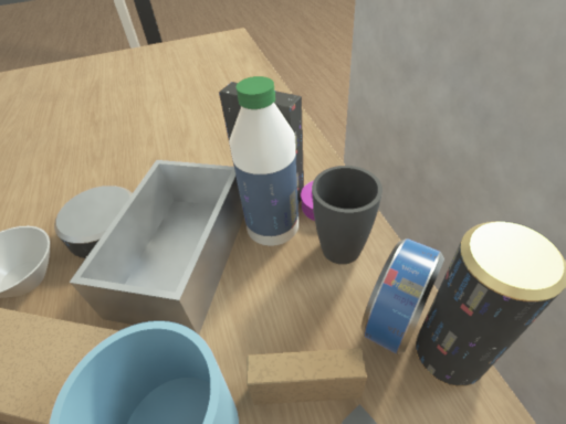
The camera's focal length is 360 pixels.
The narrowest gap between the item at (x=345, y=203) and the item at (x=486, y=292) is 7.7 cm.
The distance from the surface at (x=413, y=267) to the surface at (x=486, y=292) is 6.3 cm.
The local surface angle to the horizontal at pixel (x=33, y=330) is 0 deg.
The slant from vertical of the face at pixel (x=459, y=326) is 0 deg.
